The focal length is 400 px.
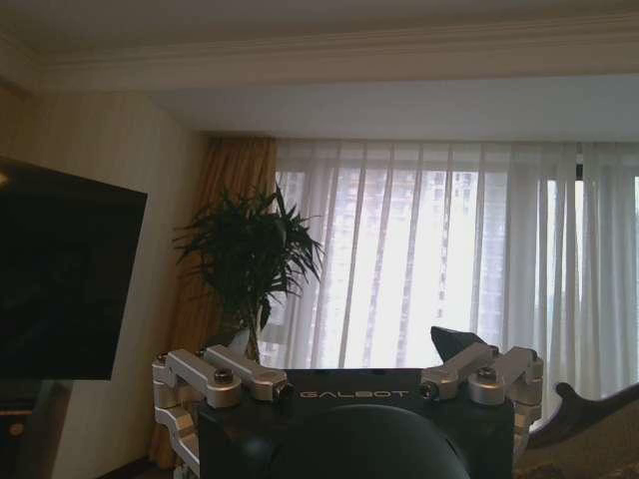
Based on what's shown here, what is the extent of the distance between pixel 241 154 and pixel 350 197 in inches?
32.66

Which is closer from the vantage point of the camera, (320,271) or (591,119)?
(591,119)

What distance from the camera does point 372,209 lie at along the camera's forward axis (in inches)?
102.56

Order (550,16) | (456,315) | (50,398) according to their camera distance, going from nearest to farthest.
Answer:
(550,16)
(50,398)
(456,315)

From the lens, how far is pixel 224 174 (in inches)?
108.32

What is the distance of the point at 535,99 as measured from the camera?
5.990ft

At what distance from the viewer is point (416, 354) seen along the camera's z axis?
235.2 cm

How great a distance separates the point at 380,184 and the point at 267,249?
3.611 feet

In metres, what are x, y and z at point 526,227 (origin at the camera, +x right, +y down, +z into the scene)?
(1.242, -0.099, 2.367)

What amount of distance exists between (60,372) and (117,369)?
489 mm

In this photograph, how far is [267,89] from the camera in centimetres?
200.1

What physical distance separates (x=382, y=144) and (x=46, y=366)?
7.345ft

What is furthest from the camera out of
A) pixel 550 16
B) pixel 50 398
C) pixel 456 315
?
pixel 456 315

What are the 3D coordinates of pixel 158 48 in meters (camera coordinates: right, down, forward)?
(-0.876, -1.048, 2.098)

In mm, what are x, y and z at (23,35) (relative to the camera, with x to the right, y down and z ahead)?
(-1615, -1128, 2122)

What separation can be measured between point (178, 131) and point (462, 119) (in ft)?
5.67

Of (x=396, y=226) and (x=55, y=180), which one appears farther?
(x=396, y=226)

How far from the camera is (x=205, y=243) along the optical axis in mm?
1912

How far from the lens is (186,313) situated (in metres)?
2.60

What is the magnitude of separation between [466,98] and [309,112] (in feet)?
2.77

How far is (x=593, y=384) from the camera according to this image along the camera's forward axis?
212.1cm

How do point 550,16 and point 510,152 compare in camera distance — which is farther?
point 510,152

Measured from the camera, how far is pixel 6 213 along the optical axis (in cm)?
166.5
